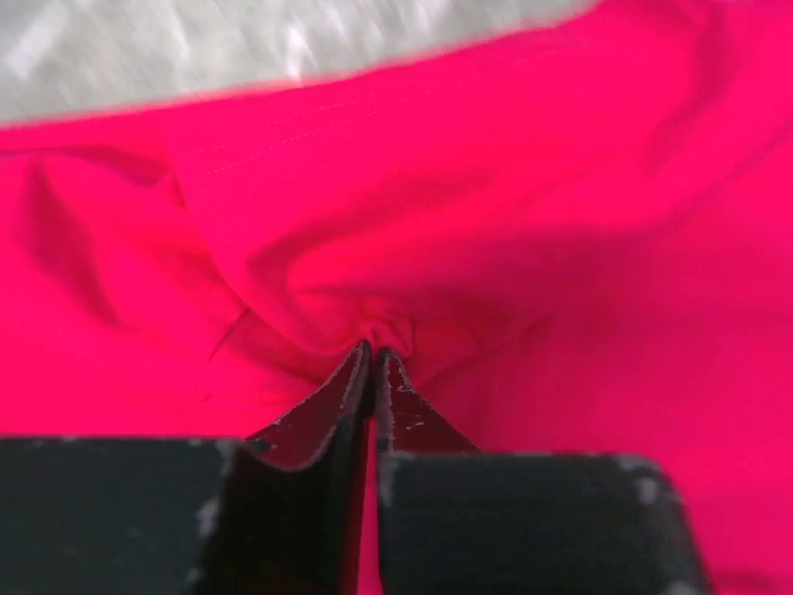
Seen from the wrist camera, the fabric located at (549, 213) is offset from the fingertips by 5.4 centimeters to the right.
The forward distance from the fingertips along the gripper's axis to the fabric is 3.6 centimeters.
